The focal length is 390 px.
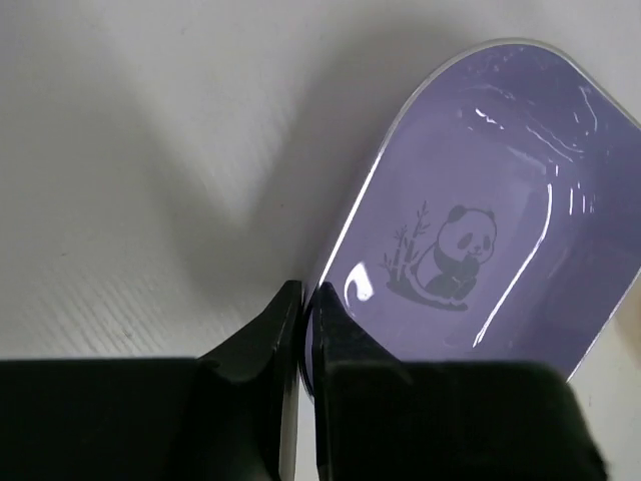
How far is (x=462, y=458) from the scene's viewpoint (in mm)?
29

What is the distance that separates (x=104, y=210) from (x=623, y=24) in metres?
0.21

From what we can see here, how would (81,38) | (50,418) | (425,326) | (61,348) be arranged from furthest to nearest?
(425,326) > (61,348) > (81,38) > (50,418)

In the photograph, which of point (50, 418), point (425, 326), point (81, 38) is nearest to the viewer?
point (50, 418)

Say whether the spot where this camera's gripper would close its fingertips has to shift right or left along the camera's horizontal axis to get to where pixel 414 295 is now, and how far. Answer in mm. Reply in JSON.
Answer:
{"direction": "right", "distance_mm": 46}

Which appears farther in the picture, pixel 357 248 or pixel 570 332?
pixel 570 332

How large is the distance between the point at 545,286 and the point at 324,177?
0.435 ft

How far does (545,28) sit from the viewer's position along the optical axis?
0.15 m

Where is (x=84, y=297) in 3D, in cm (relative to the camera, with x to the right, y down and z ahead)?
(-7.8, 1.7, 12.7)

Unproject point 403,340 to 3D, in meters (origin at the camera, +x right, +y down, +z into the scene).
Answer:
(0.036, 0.043, 0.179)

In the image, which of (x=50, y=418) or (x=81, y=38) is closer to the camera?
(x=50, y=418)

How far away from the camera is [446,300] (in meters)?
0.18

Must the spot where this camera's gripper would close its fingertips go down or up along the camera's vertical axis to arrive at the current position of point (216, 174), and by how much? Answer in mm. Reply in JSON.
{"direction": "up", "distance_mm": 39}

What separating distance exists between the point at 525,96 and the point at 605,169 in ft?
0.20

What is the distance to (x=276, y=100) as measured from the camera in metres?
0.13

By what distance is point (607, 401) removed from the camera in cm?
26.5

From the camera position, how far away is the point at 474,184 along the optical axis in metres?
0.17

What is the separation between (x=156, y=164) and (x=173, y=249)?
0.03m

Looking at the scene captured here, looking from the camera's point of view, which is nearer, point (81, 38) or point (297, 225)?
point (81, 38)

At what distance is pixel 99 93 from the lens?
0.11 metres

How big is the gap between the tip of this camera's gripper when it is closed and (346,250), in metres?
0.02

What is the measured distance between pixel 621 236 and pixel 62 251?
23.5cm

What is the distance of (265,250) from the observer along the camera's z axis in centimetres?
14.2

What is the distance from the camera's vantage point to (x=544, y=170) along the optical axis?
17.6 centimetres

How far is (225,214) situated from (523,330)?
0.16 m

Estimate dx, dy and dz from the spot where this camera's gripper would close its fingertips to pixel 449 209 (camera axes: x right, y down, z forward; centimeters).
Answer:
(5.9, -3.1, 1.5)

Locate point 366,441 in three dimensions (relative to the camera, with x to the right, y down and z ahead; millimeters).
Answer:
(3, 15, 30)
